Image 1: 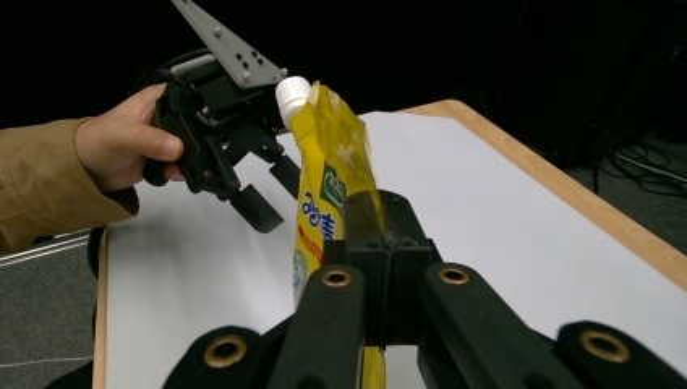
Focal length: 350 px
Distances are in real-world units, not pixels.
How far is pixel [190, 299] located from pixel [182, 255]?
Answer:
5.5 cm
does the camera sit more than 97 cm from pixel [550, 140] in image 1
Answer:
yes
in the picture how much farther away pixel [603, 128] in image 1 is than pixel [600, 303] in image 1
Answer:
104.9 cm
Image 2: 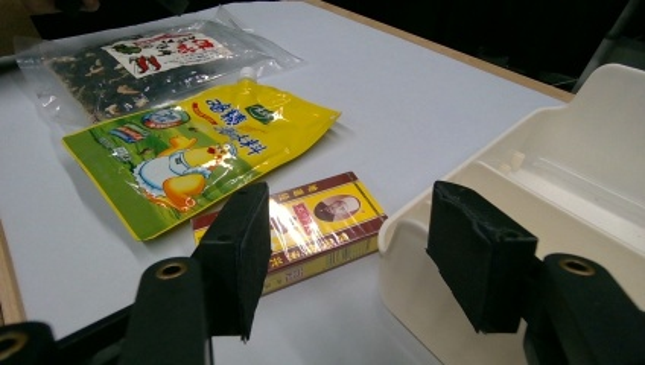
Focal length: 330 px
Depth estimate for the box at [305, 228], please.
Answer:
21.2 cm
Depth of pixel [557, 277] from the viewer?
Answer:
6.1 cm
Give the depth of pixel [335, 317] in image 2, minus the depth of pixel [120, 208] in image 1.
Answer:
-12.1 cm
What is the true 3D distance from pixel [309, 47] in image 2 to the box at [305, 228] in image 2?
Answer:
34.0 cm
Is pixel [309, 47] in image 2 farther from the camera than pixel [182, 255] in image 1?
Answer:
yes
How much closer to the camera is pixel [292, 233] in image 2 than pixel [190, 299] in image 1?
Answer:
11.6 cm
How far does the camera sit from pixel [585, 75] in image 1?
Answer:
130.3 cm
